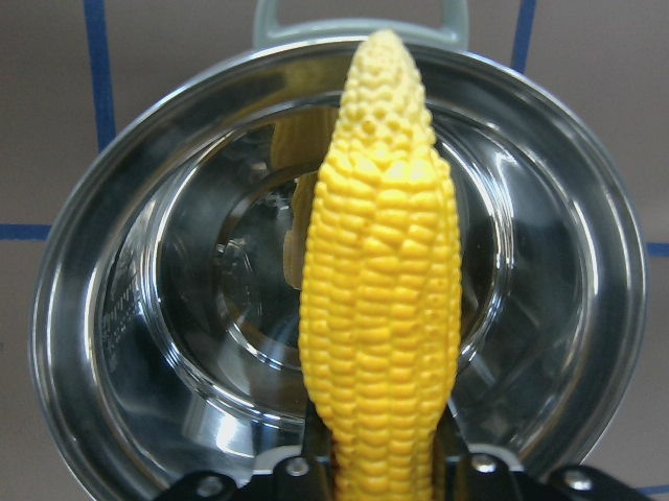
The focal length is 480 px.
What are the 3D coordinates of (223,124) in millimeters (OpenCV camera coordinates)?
(-38, -41, 159)

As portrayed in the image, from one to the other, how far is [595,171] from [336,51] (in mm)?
104

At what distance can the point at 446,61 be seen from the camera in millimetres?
156

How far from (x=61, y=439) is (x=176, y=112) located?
12.9cm

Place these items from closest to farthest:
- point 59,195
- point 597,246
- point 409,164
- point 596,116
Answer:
point 409,164
point 597,246
point 59,195
point 596,116

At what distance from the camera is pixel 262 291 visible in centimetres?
29.0

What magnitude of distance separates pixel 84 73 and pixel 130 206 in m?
0.140

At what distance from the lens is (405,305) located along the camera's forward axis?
0.130m

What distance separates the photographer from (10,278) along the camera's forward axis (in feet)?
0.955

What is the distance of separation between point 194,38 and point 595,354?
0.834 ft

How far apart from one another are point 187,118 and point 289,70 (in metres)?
0.035

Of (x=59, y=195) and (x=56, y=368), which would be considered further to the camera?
(x=59, y=195)

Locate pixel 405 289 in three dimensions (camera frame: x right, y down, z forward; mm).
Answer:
(18, 11, 129)

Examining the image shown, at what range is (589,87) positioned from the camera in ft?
0.986

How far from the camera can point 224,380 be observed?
11.13 inches

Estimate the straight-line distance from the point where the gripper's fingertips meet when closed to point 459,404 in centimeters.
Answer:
12.8

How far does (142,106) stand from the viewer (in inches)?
10.60

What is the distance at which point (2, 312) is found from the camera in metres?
0.297

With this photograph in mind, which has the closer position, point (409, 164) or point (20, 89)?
point (409, 164)

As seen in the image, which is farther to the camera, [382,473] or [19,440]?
[19,440]

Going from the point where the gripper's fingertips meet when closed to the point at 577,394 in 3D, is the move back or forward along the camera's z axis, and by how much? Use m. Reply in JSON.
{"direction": "forward", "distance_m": 0.060}

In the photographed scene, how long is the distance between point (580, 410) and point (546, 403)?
16 millimetres

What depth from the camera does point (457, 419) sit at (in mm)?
268

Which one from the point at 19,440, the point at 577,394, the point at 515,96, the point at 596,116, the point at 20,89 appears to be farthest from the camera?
the point at 19,440

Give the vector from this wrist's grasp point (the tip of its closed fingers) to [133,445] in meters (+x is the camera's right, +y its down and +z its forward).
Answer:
(-0.098, 0.024, 0.042)

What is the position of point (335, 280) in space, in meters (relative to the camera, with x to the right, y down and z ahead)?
(-0.001, 0.008, 0.133)

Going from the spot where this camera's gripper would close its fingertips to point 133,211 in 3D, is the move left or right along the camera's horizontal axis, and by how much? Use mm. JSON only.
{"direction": "left", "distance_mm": 84}
